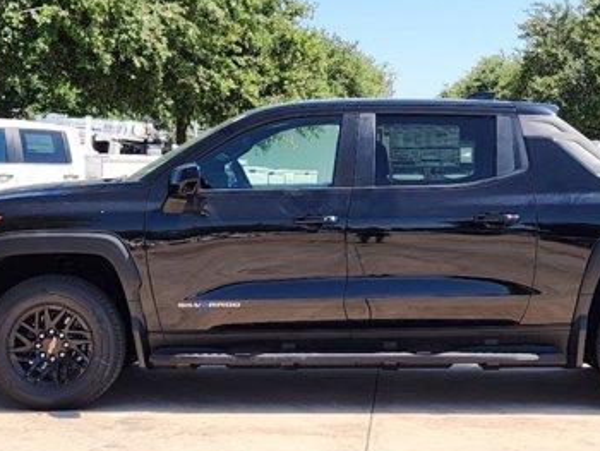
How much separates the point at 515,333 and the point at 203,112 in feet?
94.8

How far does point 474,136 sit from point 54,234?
98.2 inches

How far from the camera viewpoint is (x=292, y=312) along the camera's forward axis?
701 cm

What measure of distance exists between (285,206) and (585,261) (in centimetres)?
175

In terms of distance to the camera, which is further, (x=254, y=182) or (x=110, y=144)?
(x=110, y=144)

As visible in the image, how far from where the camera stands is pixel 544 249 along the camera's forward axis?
6923 millimetres

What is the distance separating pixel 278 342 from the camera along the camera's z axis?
7067mm

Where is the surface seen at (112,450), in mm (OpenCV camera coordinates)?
(-967, 1160, 6368)

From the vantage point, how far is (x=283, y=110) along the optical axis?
727cm

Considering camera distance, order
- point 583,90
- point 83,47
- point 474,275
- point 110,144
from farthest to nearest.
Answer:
point 583,90
point 110,144
point 83,47
point 474,275

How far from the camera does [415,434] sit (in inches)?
260

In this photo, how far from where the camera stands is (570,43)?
58.3 metres

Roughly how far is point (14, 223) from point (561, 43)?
2159 inches

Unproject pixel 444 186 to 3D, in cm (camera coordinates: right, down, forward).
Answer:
(84, -23, 707)

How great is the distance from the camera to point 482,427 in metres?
6.76

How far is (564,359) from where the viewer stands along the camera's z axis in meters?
7.00

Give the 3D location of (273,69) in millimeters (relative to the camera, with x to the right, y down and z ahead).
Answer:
(-918, -5468, 43213)

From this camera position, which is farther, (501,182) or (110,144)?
(110,144)

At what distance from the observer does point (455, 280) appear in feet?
22.9

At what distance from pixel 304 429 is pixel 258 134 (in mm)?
1753

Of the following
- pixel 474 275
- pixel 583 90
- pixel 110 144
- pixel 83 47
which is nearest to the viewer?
pixel 474 275

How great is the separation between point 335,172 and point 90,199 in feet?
4.67

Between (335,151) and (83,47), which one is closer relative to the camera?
(335,151)
